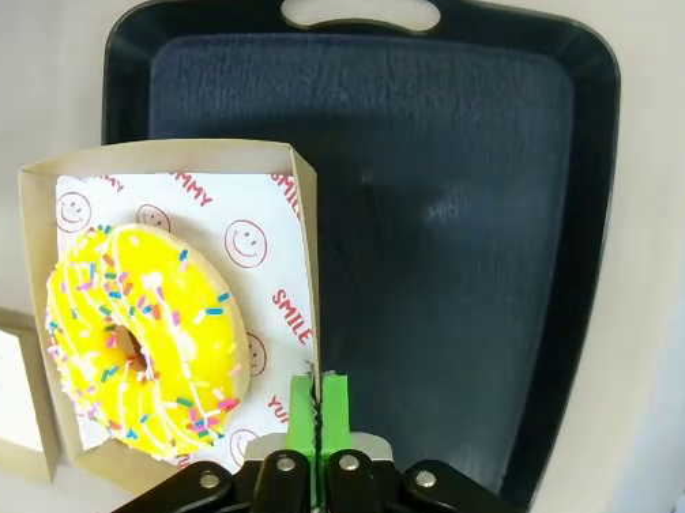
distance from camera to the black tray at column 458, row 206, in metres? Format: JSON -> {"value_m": 0.275}
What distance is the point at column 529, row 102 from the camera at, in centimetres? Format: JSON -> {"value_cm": 25.7}
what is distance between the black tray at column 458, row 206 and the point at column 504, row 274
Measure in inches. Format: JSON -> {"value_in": 1.9}
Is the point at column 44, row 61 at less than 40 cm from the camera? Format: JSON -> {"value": true}
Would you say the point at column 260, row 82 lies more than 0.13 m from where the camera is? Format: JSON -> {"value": true}
